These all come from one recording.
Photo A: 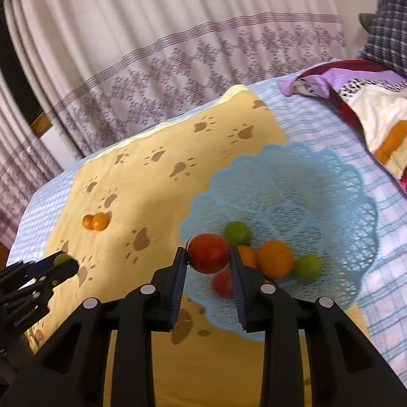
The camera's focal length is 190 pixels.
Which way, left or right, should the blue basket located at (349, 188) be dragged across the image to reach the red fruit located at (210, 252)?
left
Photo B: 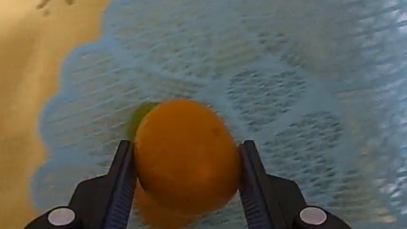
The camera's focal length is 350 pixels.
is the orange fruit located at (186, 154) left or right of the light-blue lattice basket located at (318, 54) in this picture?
left
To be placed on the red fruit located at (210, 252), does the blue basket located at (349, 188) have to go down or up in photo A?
down
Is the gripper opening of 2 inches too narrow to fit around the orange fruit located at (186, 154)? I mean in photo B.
No.
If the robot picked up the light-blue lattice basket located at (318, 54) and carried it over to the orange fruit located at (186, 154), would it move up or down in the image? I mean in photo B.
down
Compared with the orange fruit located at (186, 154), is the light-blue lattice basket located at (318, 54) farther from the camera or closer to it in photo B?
farther
